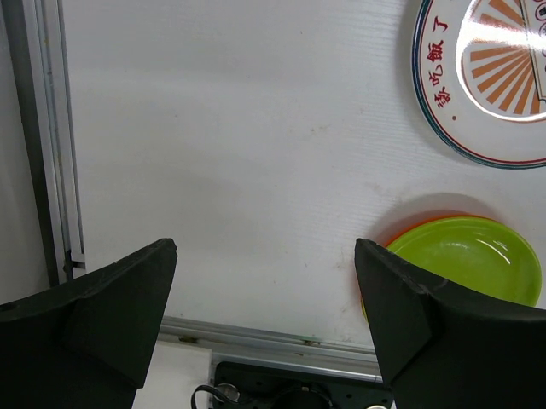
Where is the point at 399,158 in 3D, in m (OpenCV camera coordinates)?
(0.101, -0.042, 0.271)

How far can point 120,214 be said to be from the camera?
11.97 inches

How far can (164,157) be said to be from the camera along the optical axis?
11.09 inches

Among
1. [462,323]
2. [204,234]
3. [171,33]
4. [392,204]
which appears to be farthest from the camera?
[204,234]

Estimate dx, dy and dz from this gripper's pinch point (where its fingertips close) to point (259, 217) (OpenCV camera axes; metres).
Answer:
(-0.008, -0.009, 0.148)

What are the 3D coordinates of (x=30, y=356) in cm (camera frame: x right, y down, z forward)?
(-4.7, 2.8, 6.3)

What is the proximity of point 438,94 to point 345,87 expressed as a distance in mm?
68

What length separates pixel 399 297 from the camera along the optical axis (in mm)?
95

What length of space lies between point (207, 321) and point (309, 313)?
105 millimetres

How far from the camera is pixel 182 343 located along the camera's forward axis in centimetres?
35.5

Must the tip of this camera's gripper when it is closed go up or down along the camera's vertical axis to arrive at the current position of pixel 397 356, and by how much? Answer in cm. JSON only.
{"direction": "down", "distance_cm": 2.7}

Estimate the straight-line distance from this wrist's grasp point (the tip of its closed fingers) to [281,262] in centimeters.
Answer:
16.8

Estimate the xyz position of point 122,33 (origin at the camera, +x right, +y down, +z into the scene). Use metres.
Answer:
(-0.115, -0.132, 0.248)

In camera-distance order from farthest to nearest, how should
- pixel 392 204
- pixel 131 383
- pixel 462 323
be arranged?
1. pixel 392 204
2. pixel 131 383
3. pixel 462 323

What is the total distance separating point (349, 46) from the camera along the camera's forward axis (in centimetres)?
24.3

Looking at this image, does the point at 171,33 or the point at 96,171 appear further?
the point at 96,171

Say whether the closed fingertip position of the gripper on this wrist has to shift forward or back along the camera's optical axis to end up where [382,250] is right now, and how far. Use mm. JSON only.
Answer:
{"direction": "back", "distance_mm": 30}

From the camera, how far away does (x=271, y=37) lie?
0.799 feet

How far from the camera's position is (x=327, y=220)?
295 millimetres

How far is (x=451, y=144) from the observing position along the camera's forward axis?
0.250 m

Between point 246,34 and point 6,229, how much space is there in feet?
1.003

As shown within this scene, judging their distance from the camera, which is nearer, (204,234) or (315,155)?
(315,155)

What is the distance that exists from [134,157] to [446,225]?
272 millimetres

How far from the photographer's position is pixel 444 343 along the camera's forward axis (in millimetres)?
70

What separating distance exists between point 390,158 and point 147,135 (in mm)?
201

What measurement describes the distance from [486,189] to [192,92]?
25.4cm
